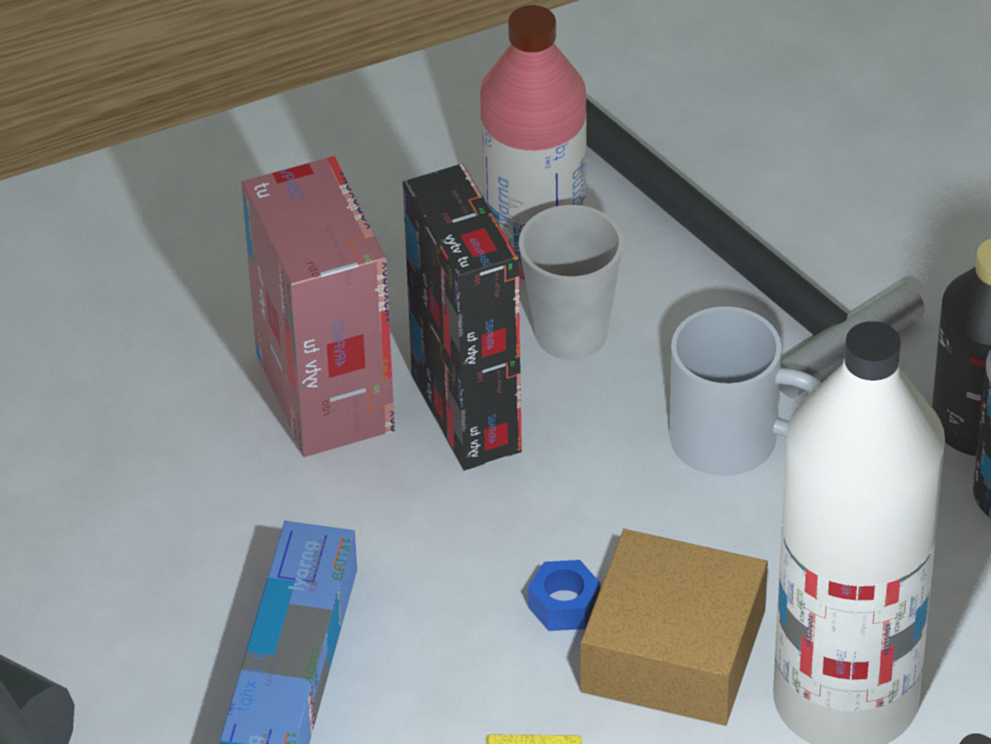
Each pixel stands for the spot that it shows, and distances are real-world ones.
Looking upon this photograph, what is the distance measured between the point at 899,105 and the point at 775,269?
204 mm

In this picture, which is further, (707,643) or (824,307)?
(824,307)

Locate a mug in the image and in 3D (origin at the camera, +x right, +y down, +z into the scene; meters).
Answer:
(727,390), at (0.143, 0.011, 2.521)

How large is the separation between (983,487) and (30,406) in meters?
0.610

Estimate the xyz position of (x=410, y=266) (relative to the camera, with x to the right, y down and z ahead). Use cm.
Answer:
(-5.3, -6.6, 255.7)

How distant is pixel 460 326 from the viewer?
2.487m

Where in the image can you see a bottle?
(532,126)

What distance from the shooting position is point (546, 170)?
262.3 centimetres

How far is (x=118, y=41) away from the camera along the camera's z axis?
12.665 feet

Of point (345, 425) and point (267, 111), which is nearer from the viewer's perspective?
point (345, 425)

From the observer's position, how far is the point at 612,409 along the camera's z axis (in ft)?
8.592

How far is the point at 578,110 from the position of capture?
260.5 cm

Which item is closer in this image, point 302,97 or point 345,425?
point 345,425

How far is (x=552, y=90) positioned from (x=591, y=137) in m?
0.175

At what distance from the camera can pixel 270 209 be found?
8.272 ft

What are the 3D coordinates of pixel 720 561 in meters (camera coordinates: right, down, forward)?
(0.136, 0.114, 2.468)

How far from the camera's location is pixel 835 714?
2406 millimetres

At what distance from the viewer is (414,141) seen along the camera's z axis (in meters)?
2.787

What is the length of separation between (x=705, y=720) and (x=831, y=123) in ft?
1.712
